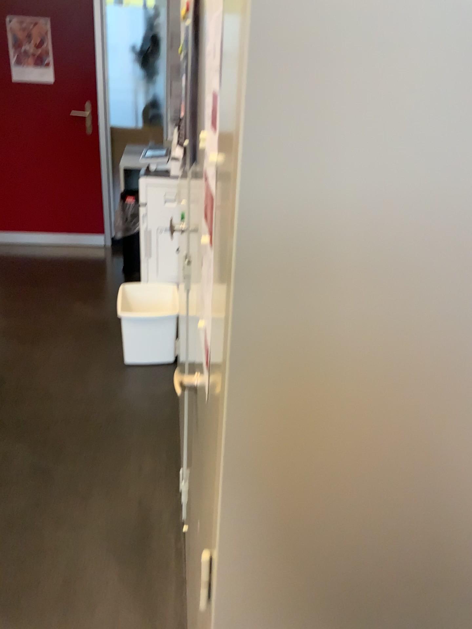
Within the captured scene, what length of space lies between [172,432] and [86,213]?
271cm

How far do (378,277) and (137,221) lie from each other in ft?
11.7

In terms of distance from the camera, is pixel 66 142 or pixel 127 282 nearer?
pixel 127 282

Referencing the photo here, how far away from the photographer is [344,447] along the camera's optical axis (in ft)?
1.60

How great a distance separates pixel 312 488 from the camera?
51 cm

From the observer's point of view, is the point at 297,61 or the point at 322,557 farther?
the point at 322,557

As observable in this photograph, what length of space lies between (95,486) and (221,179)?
67.9 inches

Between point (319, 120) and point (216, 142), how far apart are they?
163mm

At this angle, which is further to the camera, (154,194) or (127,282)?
(127,282)

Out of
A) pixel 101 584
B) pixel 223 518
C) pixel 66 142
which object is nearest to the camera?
pixel 223 518

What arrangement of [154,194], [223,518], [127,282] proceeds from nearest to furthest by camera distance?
[223,518] < [154,194] < [127,282]

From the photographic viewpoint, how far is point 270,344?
44 centimetres

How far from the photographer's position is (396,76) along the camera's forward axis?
1.16 feet

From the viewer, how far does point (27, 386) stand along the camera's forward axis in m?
2.52

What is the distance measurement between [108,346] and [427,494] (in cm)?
253

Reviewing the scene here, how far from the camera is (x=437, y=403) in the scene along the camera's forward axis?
48cm

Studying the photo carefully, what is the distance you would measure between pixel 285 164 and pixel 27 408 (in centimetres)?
229

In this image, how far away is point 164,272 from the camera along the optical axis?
311cm

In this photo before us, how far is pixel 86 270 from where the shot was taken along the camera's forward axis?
385 cm

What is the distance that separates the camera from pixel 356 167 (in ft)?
1.25

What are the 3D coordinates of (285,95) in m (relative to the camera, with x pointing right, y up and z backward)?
(0.03, 0.14, -0.36)

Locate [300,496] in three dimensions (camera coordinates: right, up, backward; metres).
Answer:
(0.06, -0.19, -0.51)

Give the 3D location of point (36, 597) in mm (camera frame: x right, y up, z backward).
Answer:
(-591, -864, -1558)
